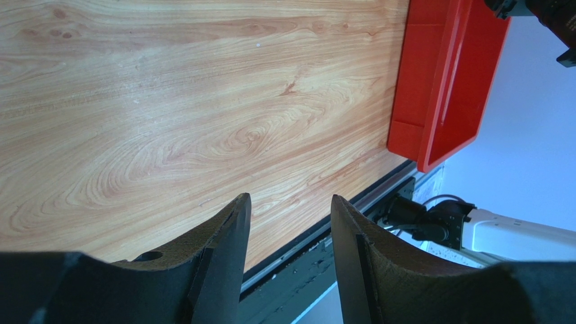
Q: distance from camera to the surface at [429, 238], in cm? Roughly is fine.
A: Approx. 52 cm.
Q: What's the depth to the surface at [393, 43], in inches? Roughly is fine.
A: Approx. 17 in.
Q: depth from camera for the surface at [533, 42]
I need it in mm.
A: Approx. 598 mm.
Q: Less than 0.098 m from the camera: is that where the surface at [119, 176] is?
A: Nope.
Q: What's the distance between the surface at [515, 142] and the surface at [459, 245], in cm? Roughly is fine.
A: Approx. 34 cm.
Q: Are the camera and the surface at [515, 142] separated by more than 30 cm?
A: Yep.
